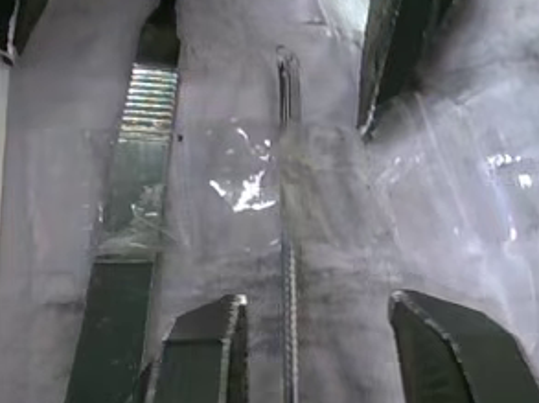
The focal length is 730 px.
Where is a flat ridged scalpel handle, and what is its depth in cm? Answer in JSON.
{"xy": [124, 265], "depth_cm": 12.7}
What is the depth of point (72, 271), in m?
0.126
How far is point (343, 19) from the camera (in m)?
0.171
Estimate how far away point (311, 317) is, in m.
0.126
